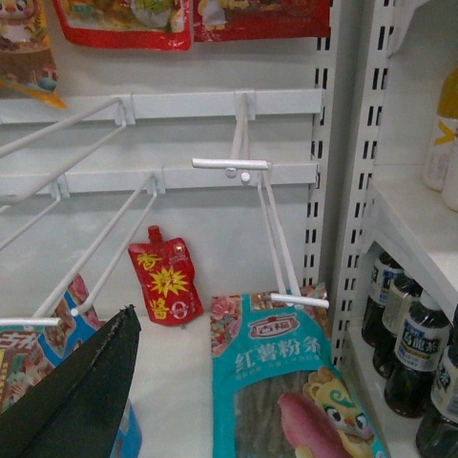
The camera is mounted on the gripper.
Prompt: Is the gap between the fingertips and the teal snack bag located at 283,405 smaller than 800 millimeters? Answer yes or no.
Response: yes

